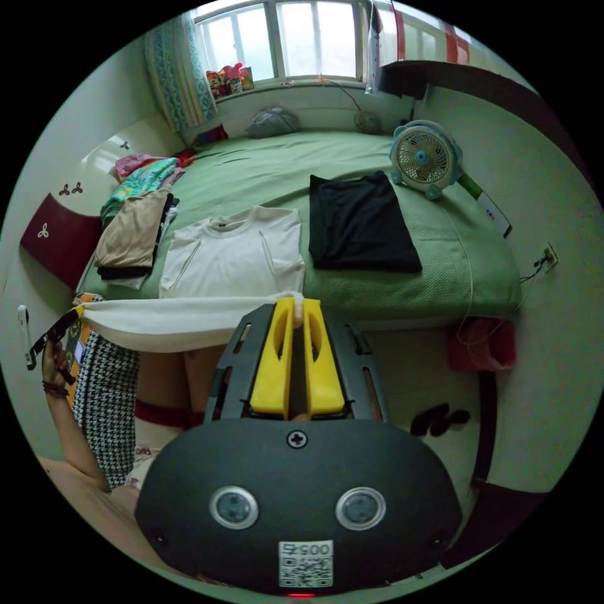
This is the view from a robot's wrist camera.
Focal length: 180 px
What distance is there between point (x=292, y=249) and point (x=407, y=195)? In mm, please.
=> Estimated: 527 mm.
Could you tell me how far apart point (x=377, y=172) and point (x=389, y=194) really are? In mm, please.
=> Roughly 113 mm.
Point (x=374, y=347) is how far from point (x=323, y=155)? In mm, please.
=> roughly 1050 mm
